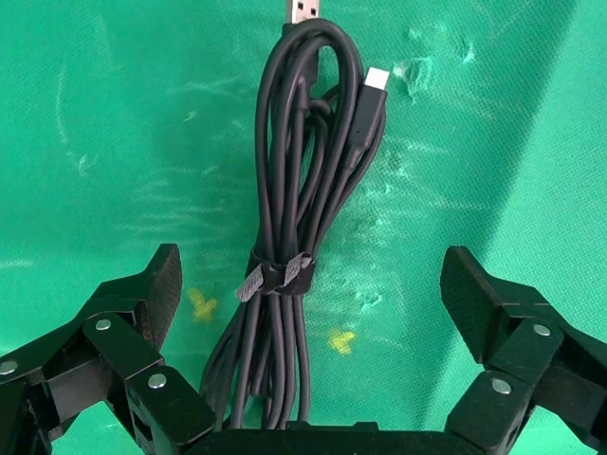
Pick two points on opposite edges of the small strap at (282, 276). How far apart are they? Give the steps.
True span ~ 2.3 cm
Endpoints: (247, 276), (311, 277)
Span in pixels = sqrt((311 - 247)**2 + (277 - 276)**2) = 64 px
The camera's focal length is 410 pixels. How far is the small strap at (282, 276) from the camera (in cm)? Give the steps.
Distance = focal length * true span / span in pixels = 410 * 2.3 / 64 = 14.7 cm
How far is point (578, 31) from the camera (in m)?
0.153
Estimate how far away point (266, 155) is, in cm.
14.0
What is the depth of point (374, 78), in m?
0.137
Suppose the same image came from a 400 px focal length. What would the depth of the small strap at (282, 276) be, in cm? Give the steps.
Distance = focal length * true span / span in pixels = 400 * 2.3 / 64 = 14.4 cm
